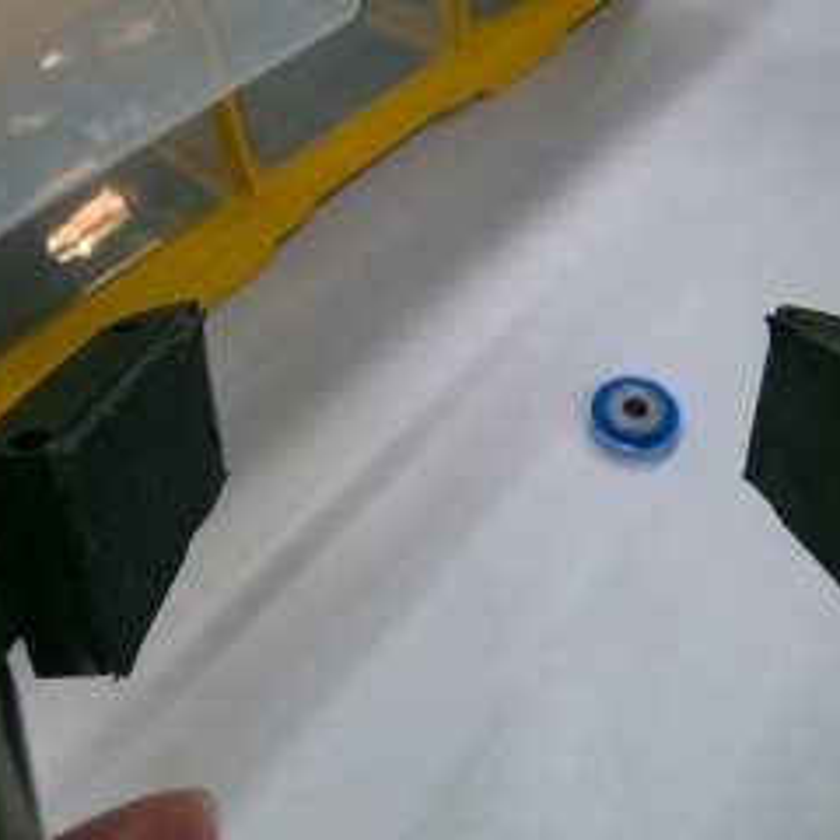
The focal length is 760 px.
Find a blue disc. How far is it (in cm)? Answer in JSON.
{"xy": [635, 411], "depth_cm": 24.7}
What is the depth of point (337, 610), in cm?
21.5
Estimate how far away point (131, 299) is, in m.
0.258
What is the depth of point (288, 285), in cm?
29.0
